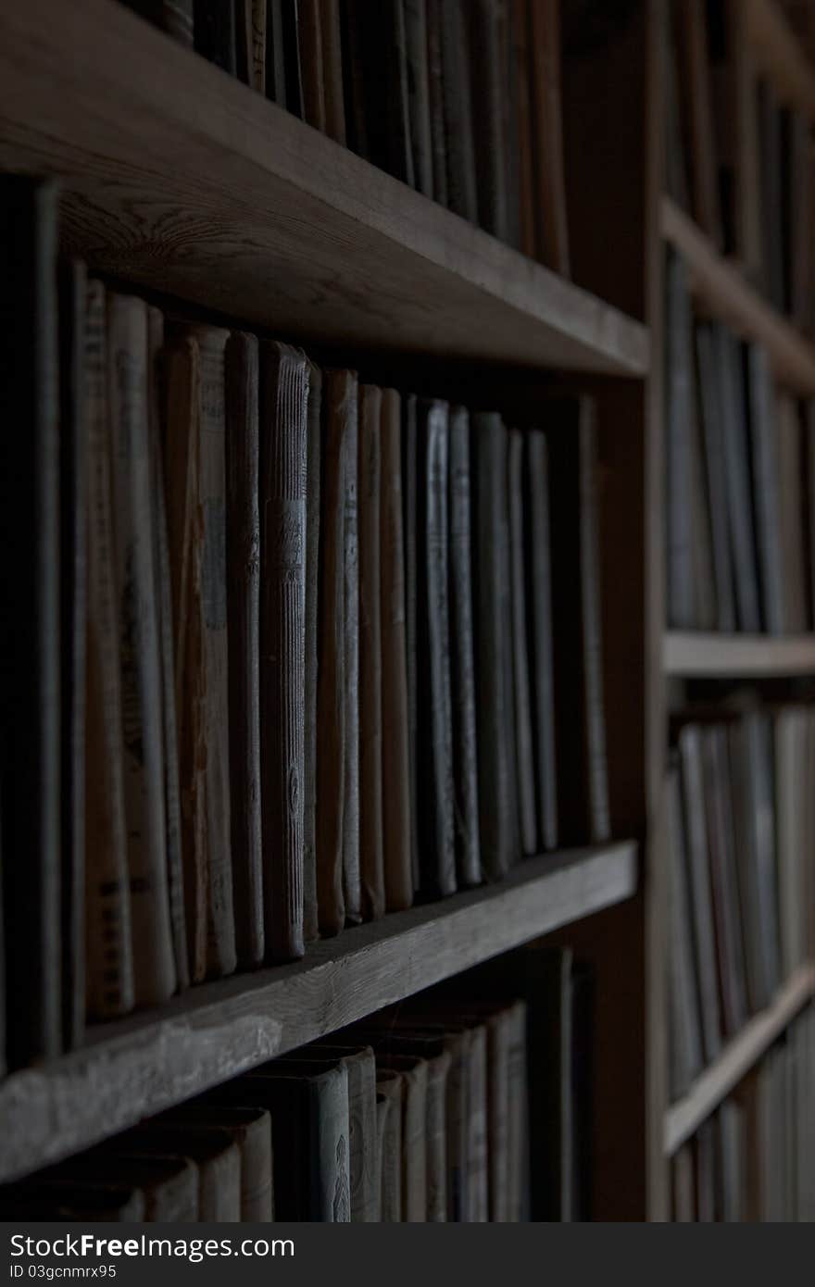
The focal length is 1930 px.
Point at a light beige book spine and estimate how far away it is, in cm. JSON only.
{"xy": [106, 713], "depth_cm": 60.8}
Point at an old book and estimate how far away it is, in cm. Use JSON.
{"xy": [71, 660], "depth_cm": 58.0}
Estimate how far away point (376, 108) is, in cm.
77.7
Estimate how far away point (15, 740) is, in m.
0.566
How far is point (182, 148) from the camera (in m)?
0.610
